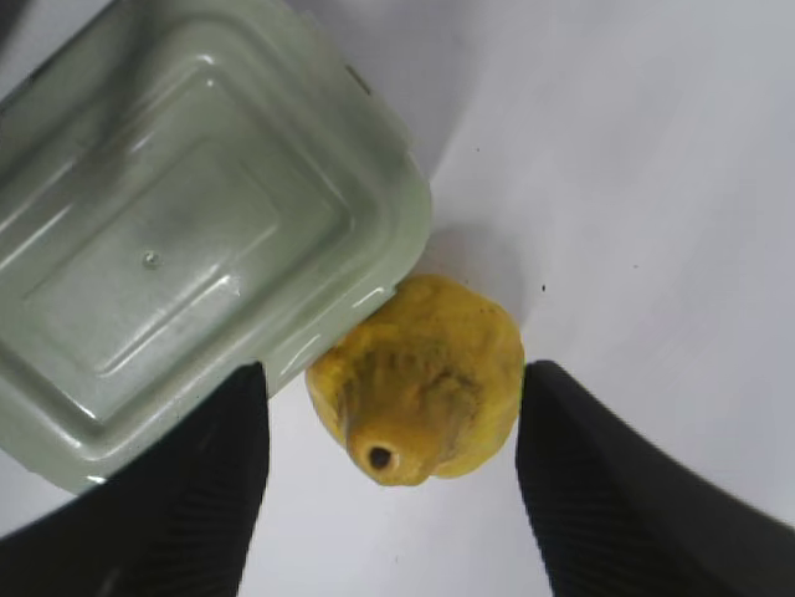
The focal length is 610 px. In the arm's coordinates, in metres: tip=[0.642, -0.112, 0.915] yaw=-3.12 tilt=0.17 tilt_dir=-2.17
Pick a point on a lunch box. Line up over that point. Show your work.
Lunch box: at (188, 238)
Going straight down, the gripper lands at: (366, 293)
Gap right in the picture ≈ -0.052 m
Gap up in the picture ≈ 0.019 m
Picture right, in the arm's axes = (cos(yaw), sin(yaw)) = (cos(-3.12), sin(-3.12)) = (-1.000, -0.022)
Picture up, in the arm's axes = (-sin(yaw), cos(yaw)) = (0.022, -1.000)
Move = gap right × picture right + gap up × picture up = -0.052 × (-1.000, -0.022) + 0.019 × (0.022, -1.000) = (0.052, -0.018) m
Goal = tip + move = (0.642, -0.112) + (0.052, -0.018) = (0.694, -0.130) m
Distance to move = √(0.052² + (-0.018)²) = 0.055 m
Lined up before the move (within 0.02 m)? 0.055 ≥ 0.02, so no
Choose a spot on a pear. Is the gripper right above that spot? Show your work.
Pear: at (422, 374)
Going straight down, the gripper lands at: (366, 293)
Gap right in the picture ≈ 0.015 m
Gap up in the picture ≈ -0.023 m
Picture right, in the arm's axes = (cos(yaw), sin(yaw)) = (cos(-3.12), sin(-3.12)) = (-1.000, -0.022)
Picture up, in the arm's axes = (-sin(yaw), cos(yaw)) = (0.022, -1.000)
Move = gap right × picture right + gap up × picture up = 0.015 × (-1.000, -0.022) + (-0.023) × (0.022, -1.000) = (-0.016, 0.023) m
Goal = tip + move = (0.642, -0.112) + (-0.016, 0.023) = (0.626, -0.089) m
Distance to move = √((-0.016)² + 0.023²) = 0.028 m
Lined up (within 0.02 m)? 0.028 ≥ 0.02, so no
